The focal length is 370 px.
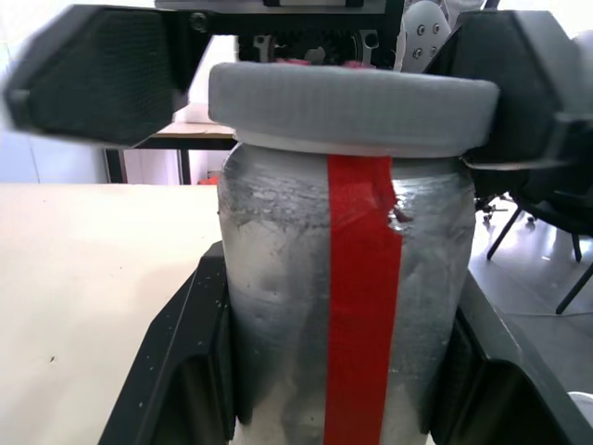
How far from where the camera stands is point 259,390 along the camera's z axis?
2.56 inches

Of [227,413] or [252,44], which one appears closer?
[227,413]

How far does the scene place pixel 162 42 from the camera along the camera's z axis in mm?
78

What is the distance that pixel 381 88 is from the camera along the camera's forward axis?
52 millimetres

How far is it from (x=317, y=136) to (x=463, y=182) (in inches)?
1.07

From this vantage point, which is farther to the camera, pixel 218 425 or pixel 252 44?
pixel 252 44

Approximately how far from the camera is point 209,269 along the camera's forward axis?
73 mm

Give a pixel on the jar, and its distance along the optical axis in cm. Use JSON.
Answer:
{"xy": [342, 307], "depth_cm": 5.7}

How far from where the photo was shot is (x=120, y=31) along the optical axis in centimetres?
6.3

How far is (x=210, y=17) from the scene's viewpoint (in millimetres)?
95

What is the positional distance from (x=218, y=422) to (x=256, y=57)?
0.10 m

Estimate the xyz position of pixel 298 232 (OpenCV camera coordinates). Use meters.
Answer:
(0.000, 0.001, 0.056)

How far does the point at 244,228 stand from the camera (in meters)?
0.06

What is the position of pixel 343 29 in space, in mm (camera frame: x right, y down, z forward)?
(14, -57, 106)

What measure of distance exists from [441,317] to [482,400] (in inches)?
0.57

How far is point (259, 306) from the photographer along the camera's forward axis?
0.06 meters

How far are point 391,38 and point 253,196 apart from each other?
0.265 feet
